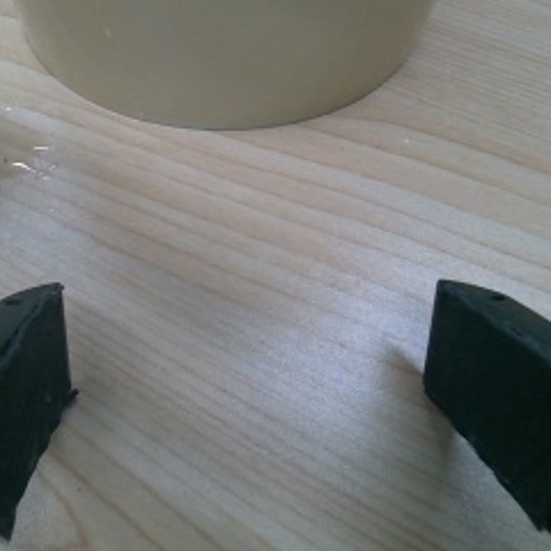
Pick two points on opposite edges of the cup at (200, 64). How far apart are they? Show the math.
Physical size ≈ 10.3 cm
Edge pixels: (44, 64), (398, 64)
Size in the image = 398 − 44 = 354 px
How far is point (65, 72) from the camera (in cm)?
14.4
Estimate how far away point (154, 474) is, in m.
0.095
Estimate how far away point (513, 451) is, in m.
0.068
